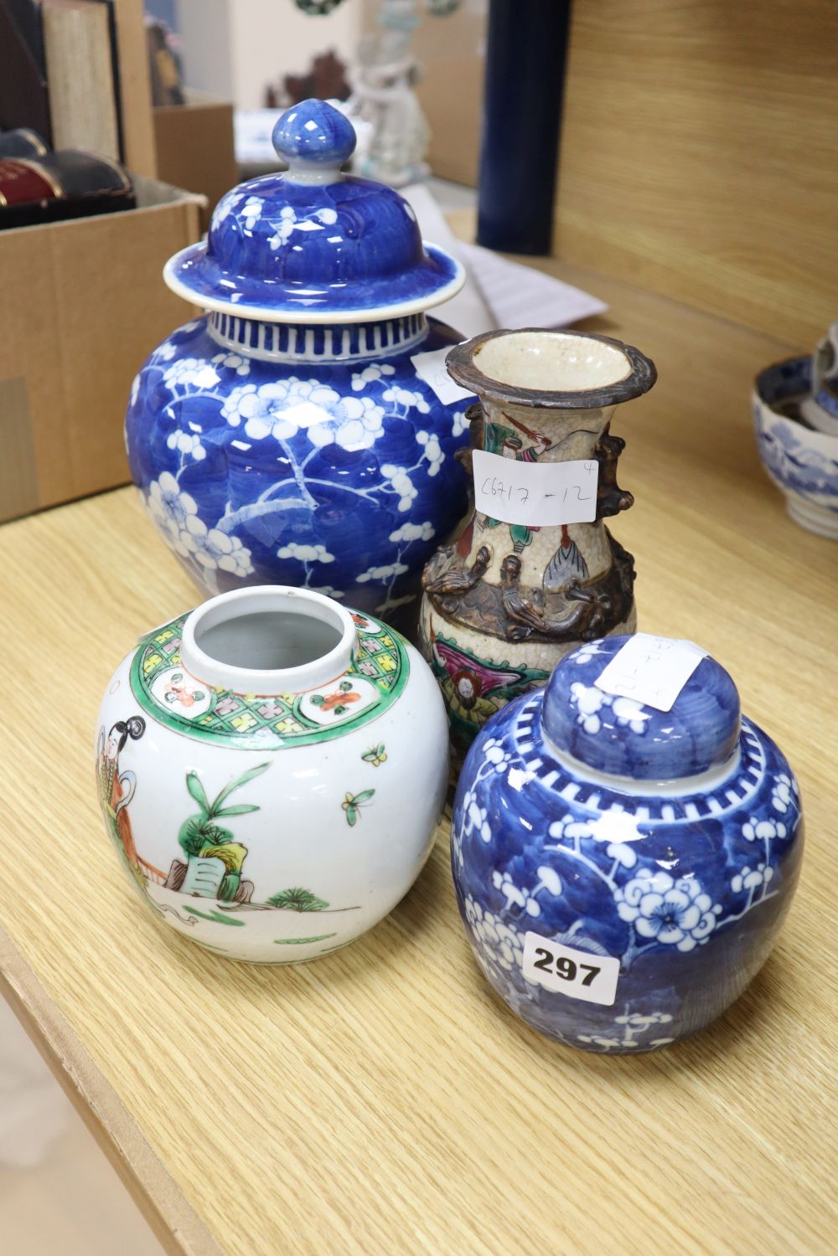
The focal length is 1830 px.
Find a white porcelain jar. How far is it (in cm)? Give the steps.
Position in the image: (271, 770)
Endpoints: (271, 962), (274, 585)
Size in pixels = √((274 − 271)² + (962 − 585)²) = 377 px
True size ≈ 14.6 cm
Distance from the camera = focal length × true size / size in pixels = 1830 × 14.6 / 377 = 70.9 cm
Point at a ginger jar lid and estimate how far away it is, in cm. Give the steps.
Position in the image: (314, 239)
Endpoints: (176, 254), (460, 266)
Size in pixels = √((460 − 176)² + (266 − 254)²) = 284 px
True size ≈ 12.5 cm
Distance from the camera = focal length × true size / size in pixels = 1830 × 12.5 / 284 = 80.5 cm
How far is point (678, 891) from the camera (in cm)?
65.9
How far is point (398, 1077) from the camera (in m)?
0.716
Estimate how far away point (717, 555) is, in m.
1.055
